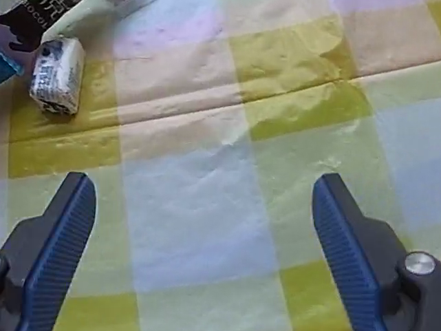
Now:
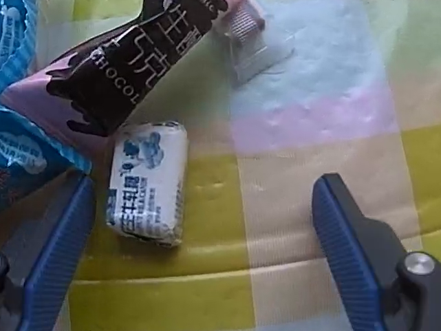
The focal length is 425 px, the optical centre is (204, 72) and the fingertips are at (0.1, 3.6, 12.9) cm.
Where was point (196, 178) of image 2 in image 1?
[89, 74]
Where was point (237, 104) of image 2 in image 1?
[117, 30]
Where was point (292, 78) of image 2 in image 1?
[155, 12]
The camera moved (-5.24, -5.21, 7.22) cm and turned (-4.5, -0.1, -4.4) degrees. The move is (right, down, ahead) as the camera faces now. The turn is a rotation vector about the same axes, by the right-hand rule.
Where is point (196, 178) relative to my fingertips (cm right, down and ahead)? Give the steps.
In image 1: (89, 74)
Lens distortion: small
With the camera's turn undone = (89, 74) rotated by (4.5, 0.1, 4.4) degrees = (91, 32)
Parallax in y = 32 - 178 = -146 px
Pixels from centre = 32 - 72 = -40 px
Depth = (focal length * move down - pixels from centre * move ahead) / parallax = (425 * (-5.21) - (-40) * 7.22) / (-146) = (-2214.25 - (-288.8)) / (-146) = -1925.45 / (-146) = 13.2 cm
Right of the camera = (x - centre x) * depth / focal length = (196 - 204) * 13.2 / 425 = -0.2 cm
Down from the camera = (y - centre y) * depth / focal length = (178 - 72) * 13.2 / 425 = 3.3 cm
Offset = (right, down, depth) - fingertips = (-0.2, 3.3, 13.2) - (0.1, 3.6, 12.9) = (-0.3, -0.3, 0.3) cm
Between the fingers? yes
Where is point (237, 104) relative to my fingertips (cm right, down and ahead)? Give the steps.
In image 1: (117, 30)
Lens distortion: small
With the camera's turn undone = (117, 30) rotated by (4.5, 0.1, 4.4) degrees = (122, -11)
Parallax in x = 122 - 237 = -115 px
Pixels from centre = 122 - 204 = -82 px
Depth = (focal length * move right - pixels from centre * move ahead) / parallax = (425 * (-5.24) - (-82) * 7.22) / (-115) = (-2227 - (-592.04)) / (-115) = -1634.96 / (-115) = 14.2 cm
Right of the camera = (x - centre x) * depth / focal length = (237 - 204) * 14.2 / 425 = 1.1 cm
Down from the camera = (y - centre y) * depth / focal length = (104 - 72) * 14.2 / 425 = 1.1 cm
Offset = (right, down, depth) - fingertips = (1.1, 1.1, 14.2) - (0.1, 3.6, 12.9) = (1.0, -2.5, 1.3) cm
Between the fingers? no
